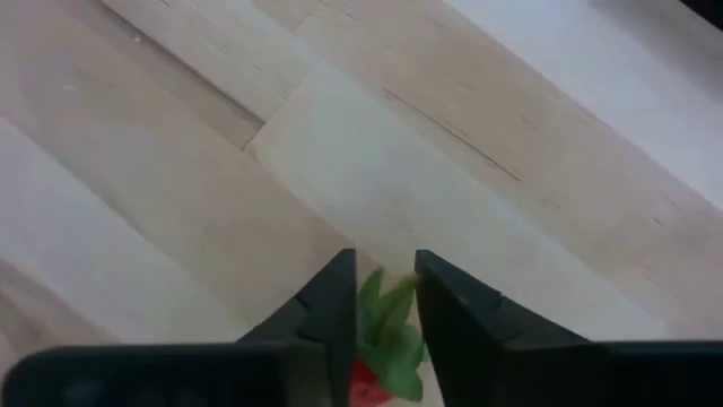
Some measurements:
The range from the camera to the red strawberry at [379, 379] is 11.2 centimeters.
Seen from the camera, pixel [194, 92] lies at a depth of 12.9 centimeters.
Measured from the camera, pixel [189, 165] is 12.7 centimeters away.
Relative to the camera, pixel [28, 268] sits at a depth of 12.6 centimeters.
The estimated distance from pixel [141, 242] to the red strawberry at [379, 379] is 9.2 centimeters.
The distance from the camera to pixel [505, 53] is 13.0 centimeters.
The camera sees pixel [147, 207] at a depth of 12.7 centimeters.
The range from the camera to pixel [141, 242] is 12.7 centimeters.
